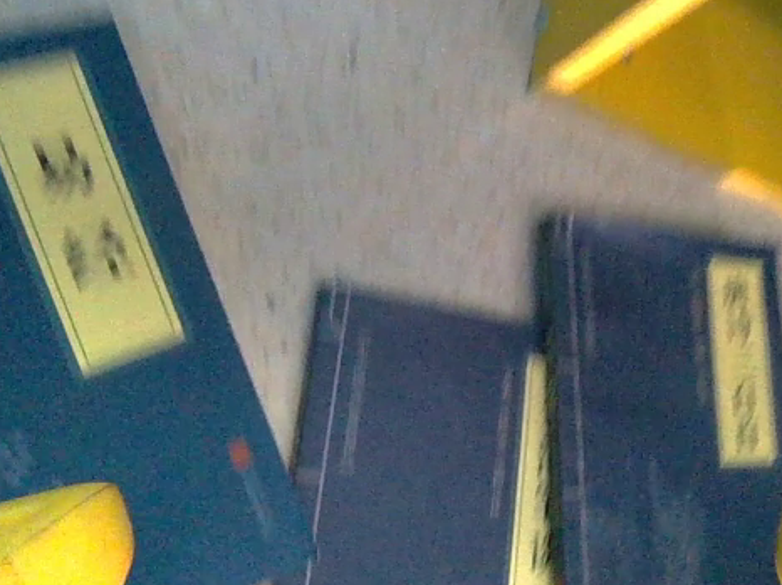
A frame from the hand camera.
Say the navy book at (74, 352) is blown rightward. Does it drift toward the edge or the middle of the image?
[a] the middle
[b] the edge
[a]
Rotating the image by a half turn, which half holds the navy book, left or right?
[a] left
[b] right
[b]
